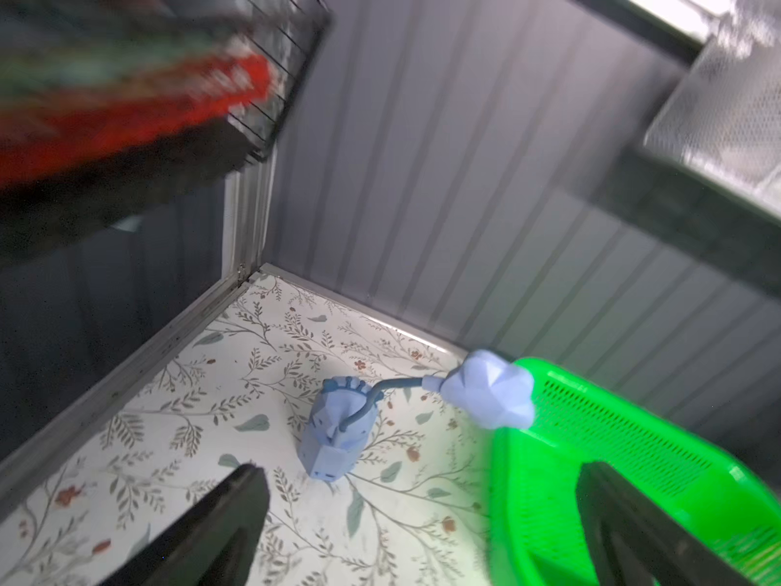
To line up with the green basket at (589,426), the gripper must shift right.
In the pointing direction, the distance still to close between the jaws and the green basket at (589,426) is 243 millimetres.
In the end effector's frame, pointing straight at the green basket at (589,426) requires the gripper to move down.
